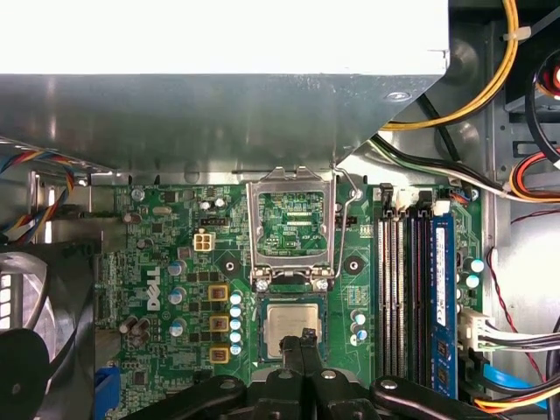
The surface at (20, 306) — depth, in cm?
14.6
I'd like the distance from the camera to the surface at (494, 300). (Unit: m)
0.225
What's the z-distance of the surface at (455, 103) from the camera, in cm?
22.7
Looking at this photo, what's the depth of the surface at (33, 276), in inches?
5.5
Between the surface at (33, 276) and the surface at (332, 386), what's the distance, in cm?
12.6
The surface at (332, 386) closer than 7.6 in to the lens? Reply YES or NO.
YES
